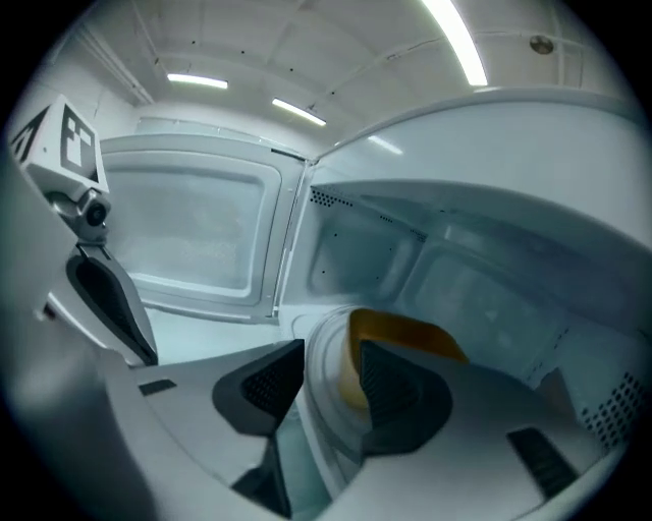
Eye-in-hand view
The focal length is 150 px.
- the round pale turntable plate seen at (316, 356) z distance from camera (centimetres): 16.2
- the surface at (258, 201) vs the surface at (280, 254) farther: surface at (280, 254)
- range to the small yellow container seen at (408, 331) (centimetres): 20.4
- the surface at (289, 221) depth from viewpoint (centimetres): 18.5
